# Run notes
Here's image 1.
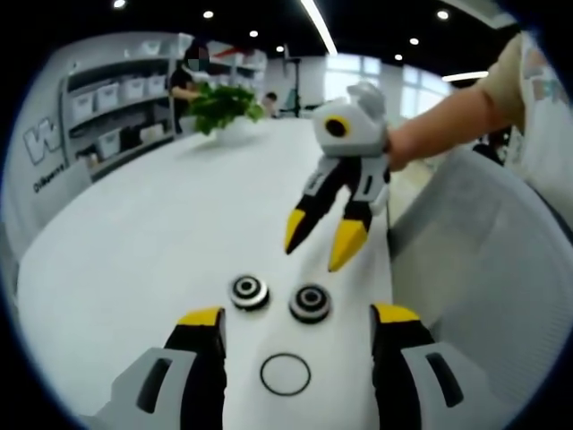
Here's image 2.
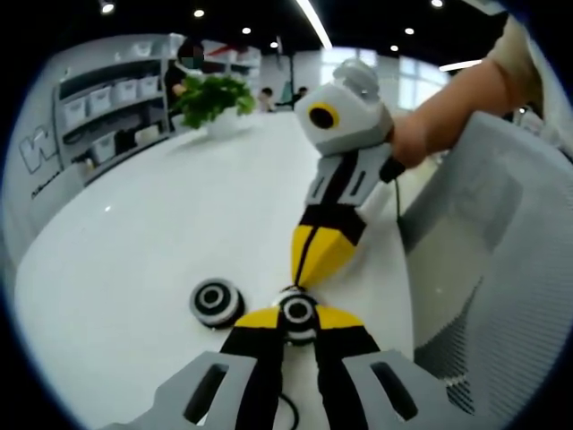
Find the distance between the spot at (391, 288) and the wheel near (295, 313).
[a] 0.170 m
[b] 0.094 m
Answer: b
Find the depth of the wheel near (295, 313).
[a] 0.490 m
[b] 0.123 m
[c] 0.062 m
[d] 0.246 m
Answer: b
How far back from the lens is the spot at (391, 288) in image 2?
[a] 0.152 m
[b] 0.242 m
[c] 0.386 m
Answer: a
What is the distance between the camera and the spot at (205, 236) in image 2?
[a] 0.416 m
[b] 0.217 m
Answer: b
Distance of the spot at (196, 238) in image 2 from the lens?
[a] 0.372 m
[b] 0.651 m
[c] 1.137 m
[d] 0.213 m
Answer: d
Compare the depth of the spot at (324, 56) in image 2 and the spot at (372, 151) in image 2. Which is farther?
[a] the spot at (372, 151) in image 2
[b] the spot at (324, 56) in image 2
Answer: b
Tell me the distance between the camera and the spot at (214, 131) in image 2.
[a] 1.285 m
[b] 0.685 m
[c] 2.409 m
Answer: b
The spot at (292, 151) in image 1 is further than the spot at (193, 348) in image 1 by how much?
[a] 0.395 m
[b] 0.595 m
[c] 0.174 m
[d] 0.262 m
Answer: b
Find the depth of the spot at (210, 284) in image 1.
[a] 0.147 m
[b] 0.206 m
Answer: b
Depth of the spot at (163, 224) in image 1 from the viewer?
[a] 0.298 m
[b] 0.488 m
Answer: a
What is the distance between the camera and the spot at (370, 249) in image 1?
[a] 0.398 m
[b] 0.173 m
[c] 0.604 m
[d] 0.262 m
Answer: d
